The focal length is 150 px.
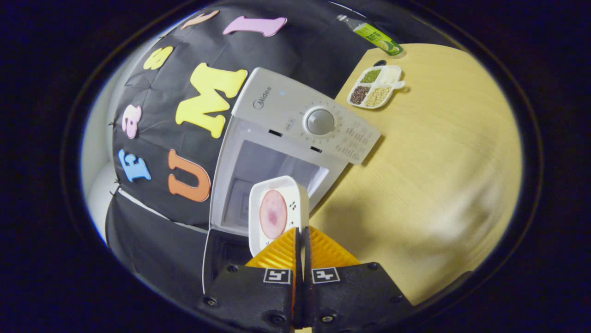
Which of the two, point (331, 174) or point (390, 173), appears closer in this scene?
point (390, 173)

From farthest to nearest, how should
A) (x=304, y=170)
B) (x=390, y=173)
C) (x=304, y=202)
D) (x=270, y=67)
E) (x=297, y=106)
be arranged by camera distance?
(x=270, y=67), (x=304, y=170), (x=390, y=173), (x=297, y=106), (x=304, y=202)

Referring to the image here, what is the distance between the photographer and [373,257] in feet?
0.56

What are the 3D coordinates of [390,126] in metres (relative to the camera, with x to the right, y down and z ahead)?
(0.178, -0.095, 0.231)

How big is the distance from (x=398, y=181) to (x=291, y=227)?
17.7cm

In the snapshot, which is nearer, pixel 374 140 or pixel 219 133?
pixel 374 140

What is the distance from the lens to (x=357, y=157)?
0.813 feet

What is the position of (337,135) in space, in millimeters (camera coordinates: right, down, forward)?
(59, -59, 211)

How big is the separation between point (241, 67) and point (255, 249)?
2.296 feet

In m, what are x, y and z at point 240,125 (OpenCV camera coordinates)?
(-0.085, -0.075, 0.197)

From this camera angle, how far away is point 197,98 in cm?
48.2

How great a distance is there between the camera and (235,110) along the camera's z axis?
0.16 meters

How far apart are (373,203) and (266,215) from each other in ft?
0.58

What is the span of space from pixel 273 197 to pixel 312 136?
0.11 m

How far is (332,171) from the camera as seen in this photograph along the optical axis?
296 mm

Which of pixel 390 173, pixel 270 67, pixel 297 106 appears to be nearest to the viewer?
pixel 297 106

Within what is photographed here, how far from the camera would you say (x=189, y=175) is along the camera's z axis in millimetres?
600

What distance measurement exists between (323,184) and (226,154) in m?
0.21

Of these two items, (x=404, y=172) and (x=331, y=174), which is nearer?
(x=404, y=172)

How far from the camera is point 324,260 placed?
0.08 metres

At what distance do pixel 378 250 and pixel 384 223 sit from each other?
5.1 centimetres

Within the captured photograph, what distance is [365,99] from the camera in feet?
0.97

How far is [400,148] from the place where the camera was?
0.20 meters
